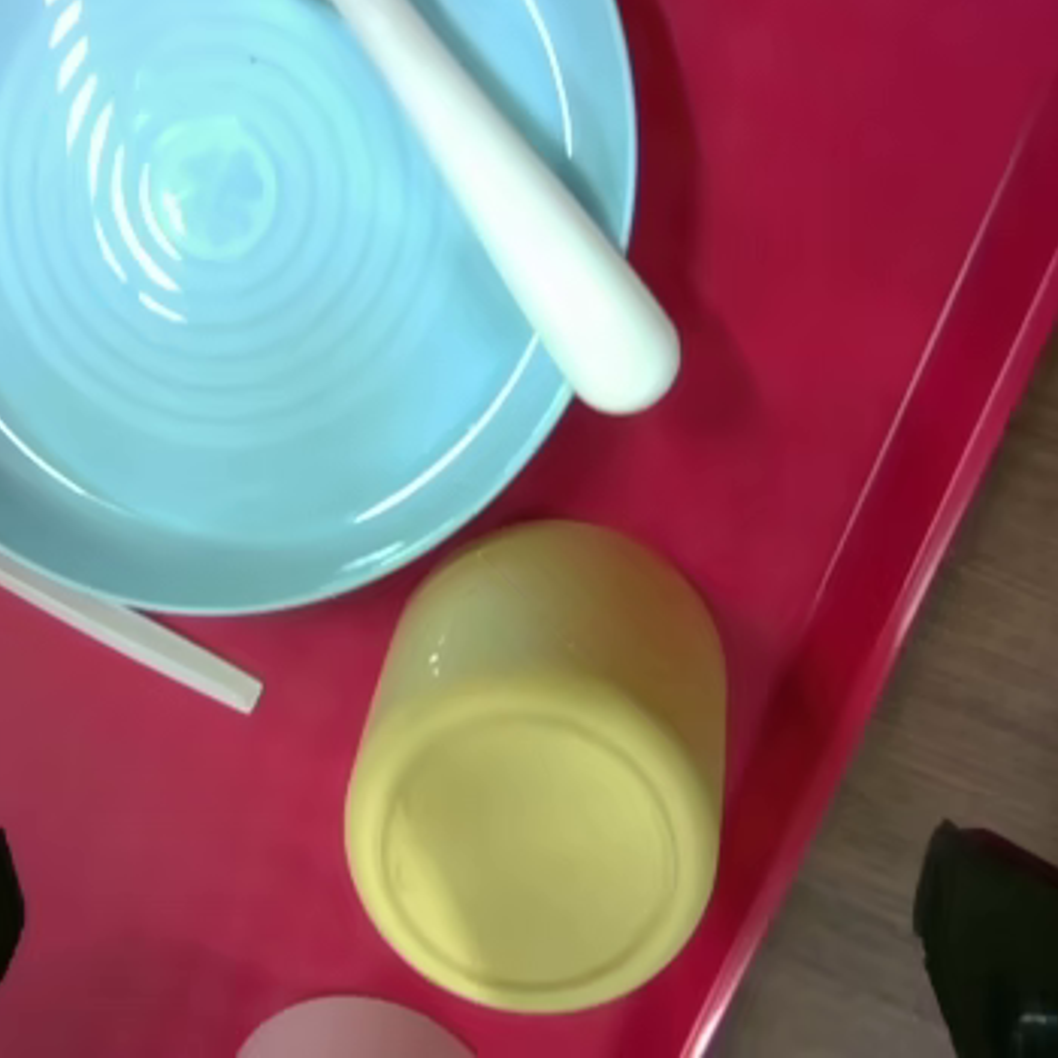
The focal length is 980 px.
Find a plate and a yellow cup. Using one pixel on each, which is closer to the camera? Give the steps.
Plate: pixel (197, 367), depth: about 22.5 cm
Yellow cup: pixel (542, 757), depth: about 14.3 cm
Comparison: 14.3 < 22.5
Answer: yellow cup
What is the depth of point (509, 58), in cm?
19.8
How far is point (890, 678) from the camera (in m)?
0.200
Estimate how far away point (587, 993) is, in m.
0.149
